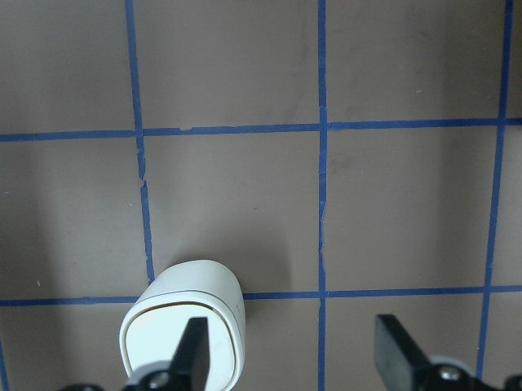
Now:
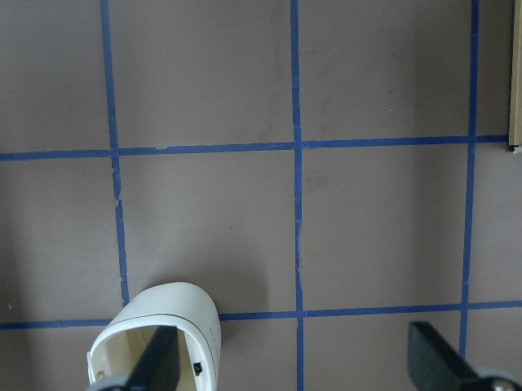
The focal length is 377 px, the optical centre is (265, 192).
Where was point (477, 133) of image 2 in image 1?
[507, 116]
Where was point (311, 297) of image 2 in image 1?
[334, 278]
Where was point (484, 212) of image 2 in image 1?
[511, 195]
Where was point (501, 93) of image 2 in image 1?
out of view
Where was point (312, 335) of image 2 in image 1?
[334, 315]
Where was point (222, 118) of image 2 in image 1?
[247, 98]
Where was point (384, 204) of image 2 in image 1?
[409, 186]
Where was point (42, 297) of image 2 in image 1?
[69, 275]
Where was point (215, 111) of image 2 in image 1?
[240, 91]
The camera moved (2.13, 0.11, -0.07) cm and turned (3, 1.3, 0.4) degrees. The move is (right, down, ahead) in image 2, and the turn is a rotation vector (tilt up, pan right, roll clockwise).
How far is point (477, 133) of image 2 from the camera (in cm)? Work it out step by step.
Match in image 1: (507, 116)
Lens distortion: small
With the camera's turn undone = (507, 116) rotated by (-3, -1.3, -0.4) degrees = (493, 136)
Shift in x = 493 - 477 = 16 px
Pixels from centre = 493 - 265 = 228 px
Depth = (focal length · move right - pixels from centre · move ahead) / shift = (377 · 2.13 - 228 · (-0.07)) / 16 = (803.01 - (-15.96)) / 16 = 818.97 / 16 = 51.2 cm
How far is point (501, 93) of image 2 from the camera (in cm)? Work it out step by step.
Match in image 1: out of view, so can't triangulate
Depth ≈ 50.0 cm
